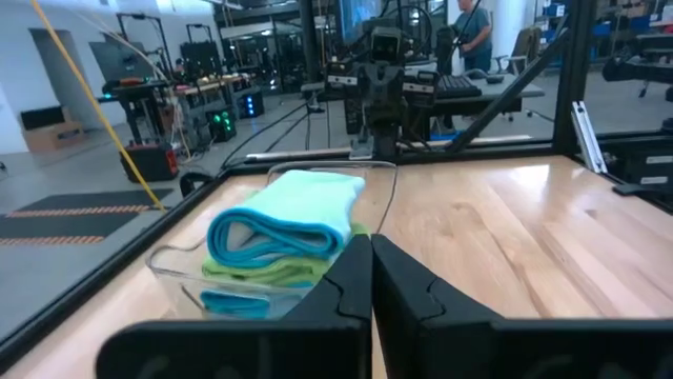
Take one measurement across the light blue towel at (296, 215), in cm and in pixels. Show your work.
True span ≈ 11.0 cm
Edges: (209, 227), (350, 209)
Span in pixels = √((350 − 209)² + (227 − 209)²) = 142 px
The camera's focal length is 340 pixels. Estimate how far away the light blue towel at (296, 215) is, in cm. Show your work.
Depth = focal length × true span ÷ span in pixels = 340 × 11.0 ÷ 142 = 26.3 cm
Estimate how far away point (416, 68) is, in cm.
55.5
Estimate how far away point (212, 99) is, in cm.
443.4
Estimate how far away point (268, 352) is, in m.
0.036
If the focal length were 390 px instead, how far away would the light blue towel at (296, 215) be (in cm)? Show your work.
Depth = focal length × true span ÷ span in pixels = 390 × 11.0 ÷ 142 = 30.2 cm
